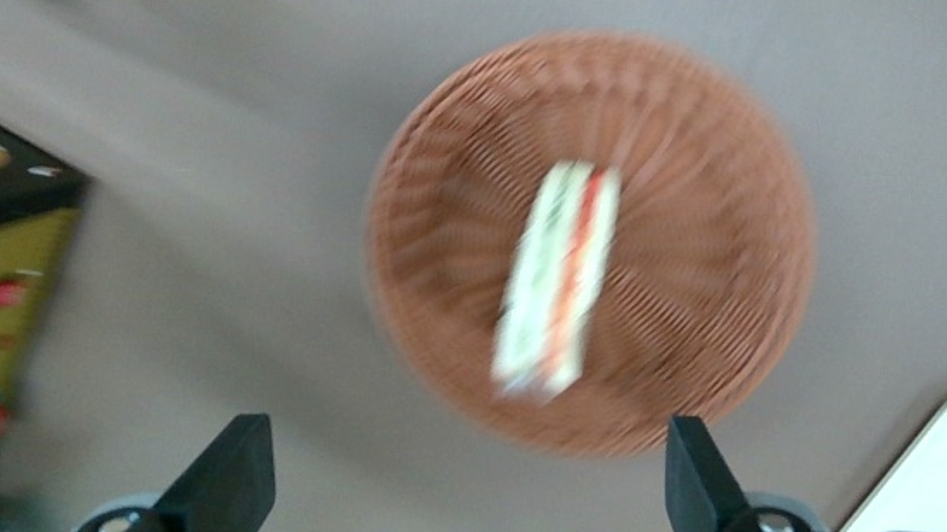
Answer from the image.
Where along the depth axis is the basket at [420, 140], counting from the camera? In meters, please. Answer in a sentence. The distance from the camera to the basket at [420, 140] is 0.440 meters.
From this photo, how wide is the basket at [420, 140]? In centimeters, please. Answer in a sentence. In reality, the basket at [420, 140] is 28.9 centimeters wide.
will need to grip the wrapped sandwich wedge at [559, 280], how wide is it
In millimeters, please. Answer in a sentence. Width-wise, the wrapped sandwich wedge at [559, 280] comes in at 58 millimeters.
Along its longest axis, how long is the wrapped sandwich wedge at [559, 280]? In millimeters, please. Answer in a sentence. Tip to tip, the wrapped sandwich wedge at [559, 280] measures about 155 millimeters.
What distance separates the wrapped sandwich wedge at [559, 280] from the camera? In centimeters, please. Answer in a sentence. From the viewpoint of this photo, the wrapped sandwich wedge at [559, 280] is 41.8 centimeters away.
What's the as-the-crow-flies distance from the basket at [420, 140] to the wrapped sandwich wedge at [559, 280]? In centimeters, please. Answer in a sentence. From the basket at [420, 140] to the wrapped sandwich wedge at [559, 280] it is 12.8 centimeters.
